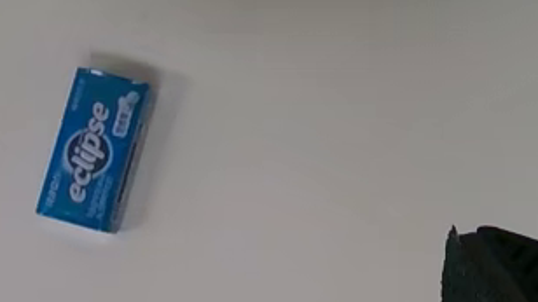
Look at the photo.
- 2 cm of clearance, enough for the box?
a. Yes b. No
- b.
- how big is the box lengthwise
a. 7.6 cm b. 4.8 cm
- a.
